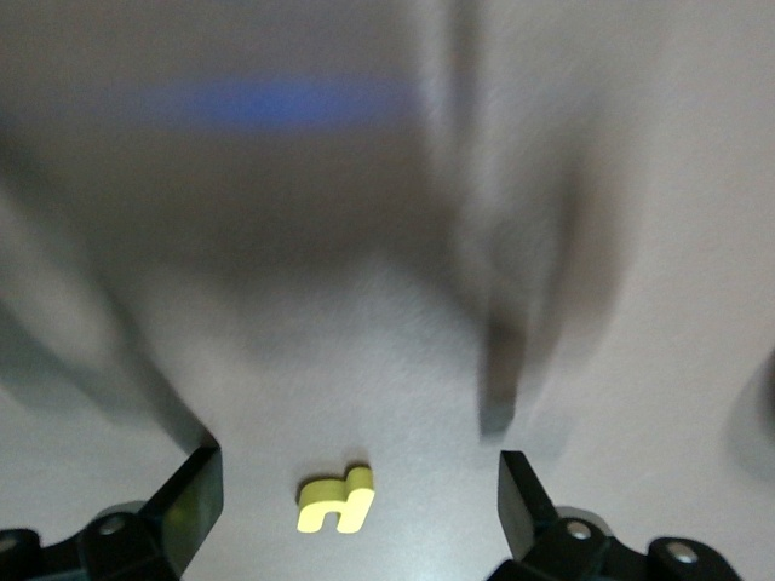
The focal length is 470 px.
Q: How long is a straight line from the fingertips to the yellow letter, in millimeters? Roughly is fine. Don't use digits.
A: eleven millimetres
